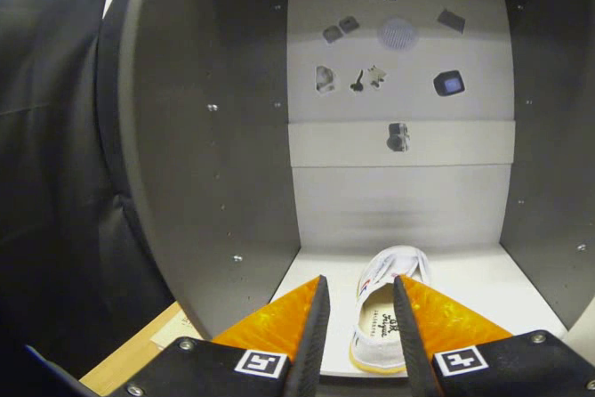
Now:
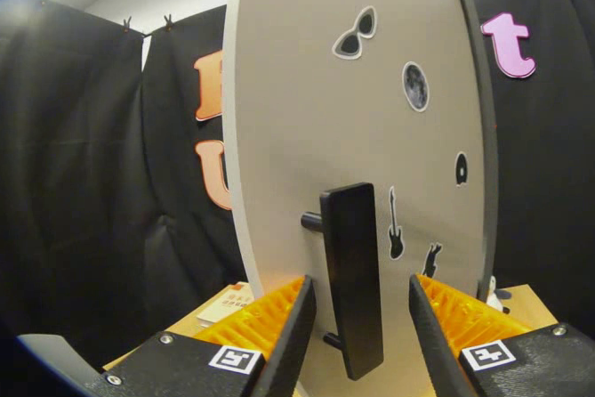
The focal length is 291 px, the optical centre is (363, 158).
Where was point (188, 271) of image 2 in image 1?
[150, 262]
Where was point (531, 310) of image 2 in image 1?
hidden
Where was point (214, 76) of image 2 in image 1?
hidden
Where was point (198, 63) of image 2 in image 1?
hidden
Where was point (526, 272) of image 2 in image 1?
hidden
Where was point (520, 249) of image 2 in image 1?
hidden
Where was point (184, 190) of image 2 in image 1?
hidden
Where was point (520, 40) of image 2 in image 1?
out of view
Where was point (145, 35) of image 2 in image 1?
out of view
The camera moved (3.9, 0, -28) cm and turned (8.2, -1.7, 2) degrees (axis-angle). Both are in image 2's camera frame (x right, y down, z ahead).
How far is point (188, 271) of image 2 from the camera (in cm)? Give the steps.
Match in image 1: (150, 262)
Lens distortion: too large to triangulate
Depth by eye ≈ 99.3 cm
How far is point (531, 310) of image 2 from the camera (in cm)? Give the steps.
Match in image 1: hidden, so can't triangulate
Depth by eye ≈ 65.4 cm
